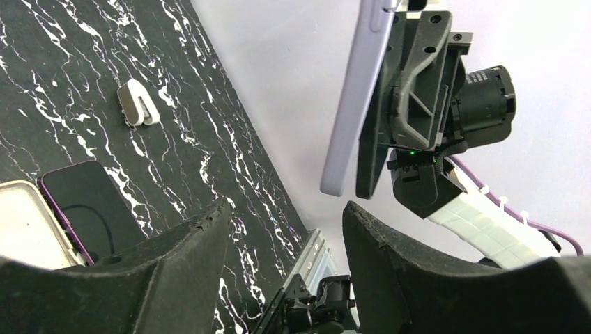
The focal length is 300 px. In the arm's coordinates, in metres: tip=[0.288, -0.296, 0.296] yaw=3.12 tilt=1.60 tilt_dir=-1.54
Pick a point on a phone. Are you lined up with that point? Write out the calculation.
Phone: at (79, 191)
Going straight down, the gripper lands at: (20, 309)
Gap right in the picture: about -0.012 m, after correcting for the viewing angle (in raw pixels, the point is right of the landing spot)
Gap up in the picture: about 0.122 m
Picture right, in the arm's axes = (cos(yaw), sin(yaw)) = (cos(3.12), sin(3.12)) = (-1.000, 0.022)
Picture up, in the arm's axes = (-sin(yaw), cos(yaw)) = (-0.022, -1.000)
Move = gap right * picture right + gap up * picture up = -0.012 * (-1.000, 0.022) + 0.122 * (-0.022, -1.000) = (0.009, -0.122) m
Target = tip + move = (0.288, -0.296) + (0.009, -0.122) = (0.297, -0.418) m
Length of the move = sqrt(0.009^2 + (-0.122)^2) = 0.122 m
Lined up (within 0.02 m)? 0.122 >= 0.02, so no
